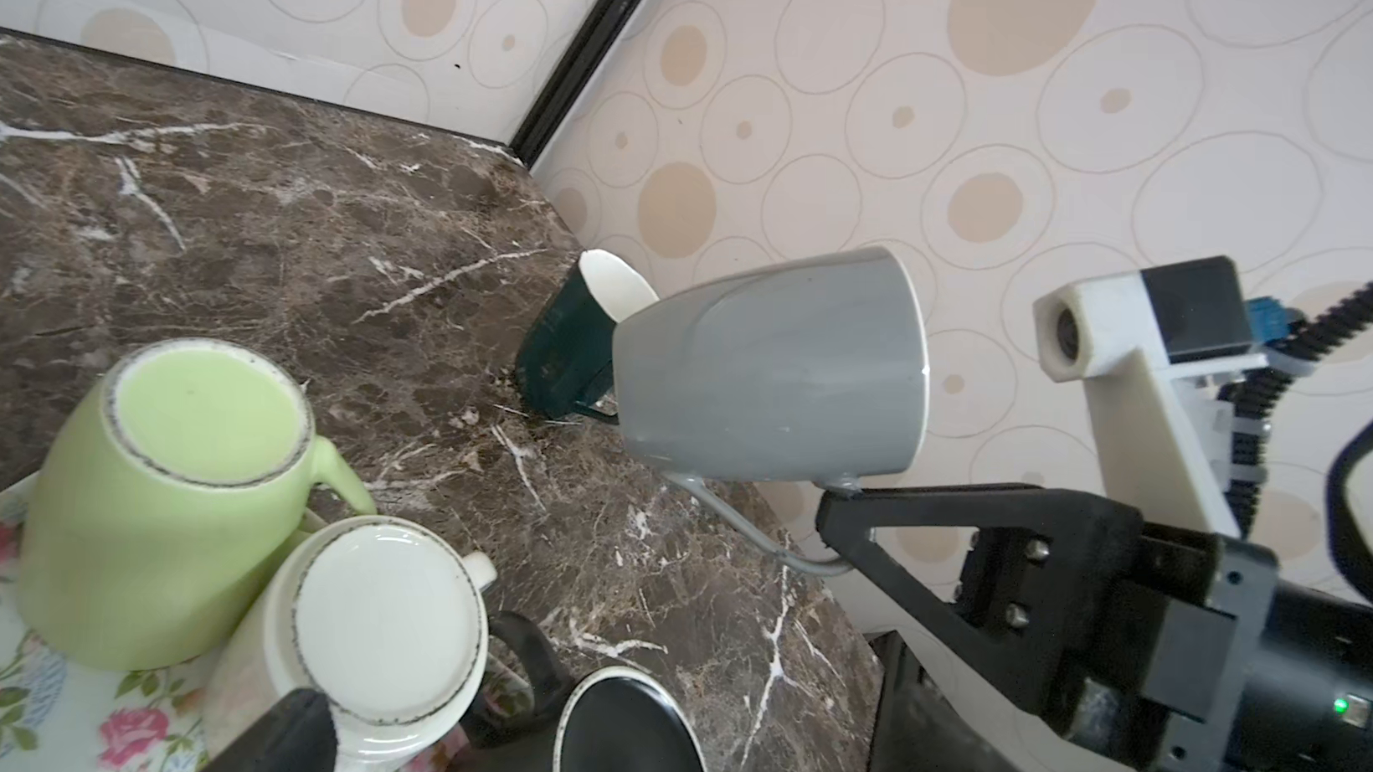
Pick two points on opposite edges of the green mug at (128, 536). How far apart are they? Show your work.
True span ≈ 12.2 cm
Opposite edges: (27, 623), (302, 390)
Span in the image = √((302 - 27)² + (623 - 390)²) = 360 px
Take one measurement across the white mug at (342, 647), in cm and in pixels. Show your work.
True span ≈ 8.2 cm
Opposite edges: (245, 616), (476, 691)
Span in the image = √((476 - 245)² + (691 - 616)²) = 243 px
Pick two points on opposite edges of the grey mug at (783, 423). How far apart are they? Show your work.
True span ≈ 10.1 cm
Opposite edges: (631, 451), (927, 397)
Span in the image = √((927 - 631)² + (451 - 397)²) = 301 px
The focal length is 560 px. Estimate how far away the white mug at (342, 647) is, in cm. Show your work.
Distance from the camera = focal length · true span / span in the image = 560 · 8.2 / 243 = 18.9 cm
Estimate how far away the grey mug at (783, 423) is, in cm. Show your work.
Distance from the camera = focal length · true span / span in the image = 560 · 10.1 / 301 = 18.8 cm
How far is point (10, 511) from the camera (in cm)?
20.9
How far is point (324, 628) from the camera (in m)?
0.186
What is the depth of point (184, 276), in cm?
32.2
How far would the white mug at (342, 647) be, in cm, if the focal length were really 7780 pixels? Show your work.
Distance from the camera = focal length · true span / span in the image = 7780 · 8.2 / 243 = 262.5 cm
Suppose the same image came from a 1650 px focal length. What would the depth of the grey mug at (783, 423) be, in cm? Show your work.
Distance from the camera = focal length · true span / span in the image = 1650 · 10.1 / 301 = 55.4 cm
